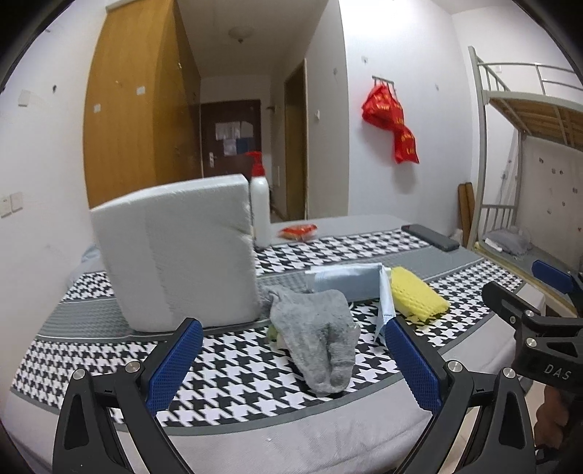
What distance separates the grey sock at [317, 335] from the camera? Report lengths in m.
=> The grey sock at [317, 335] sits about 0.18 metres away.
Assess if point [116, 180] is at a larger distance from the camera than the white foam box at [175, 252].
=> yep
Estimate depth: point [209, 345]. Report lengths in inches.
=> Roughly 9 inches from the viewpoint.
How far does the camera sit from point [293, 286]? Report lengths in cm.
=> Depth: 33 centimetres.
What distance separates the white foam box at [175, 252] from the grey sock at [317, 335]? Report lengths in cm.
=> It's about 15 centimetres.
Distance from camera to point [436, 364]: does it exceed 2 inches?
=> yep
